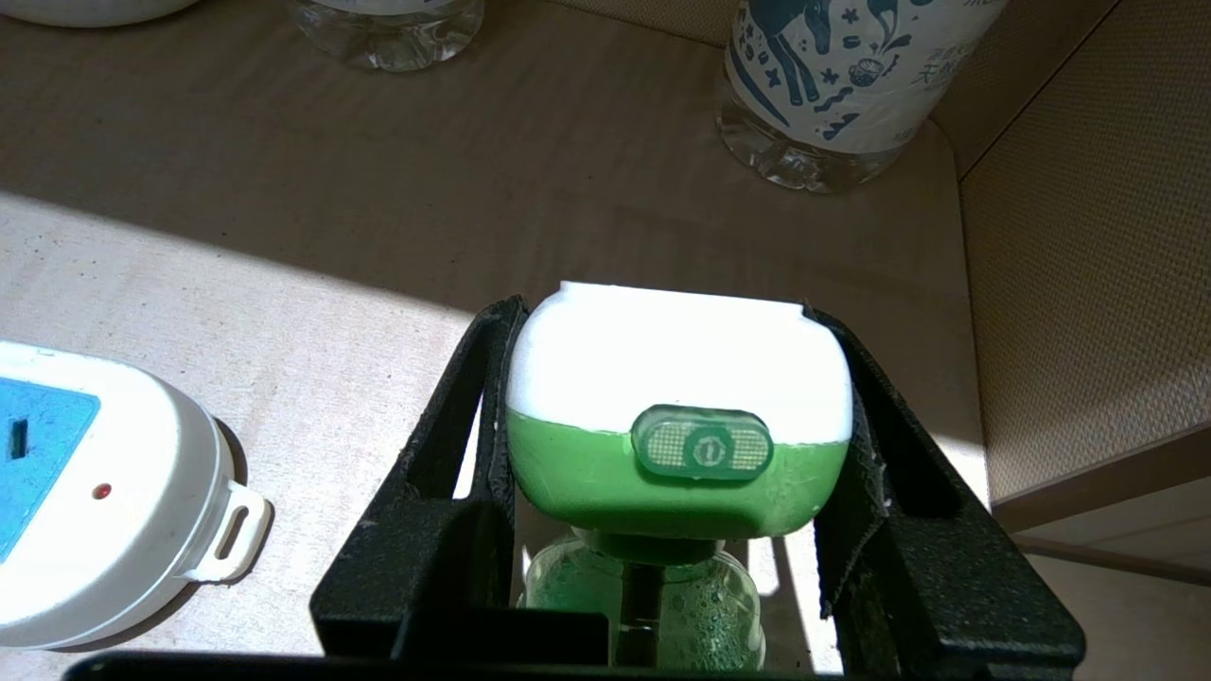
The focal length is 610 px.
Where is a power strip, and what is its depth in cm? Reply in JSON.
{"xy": [90, 501], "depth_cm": 10.9}
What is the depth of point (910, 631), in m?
0.063
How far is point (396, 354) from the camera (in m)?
0.162
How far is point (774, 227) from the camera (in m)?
0.201
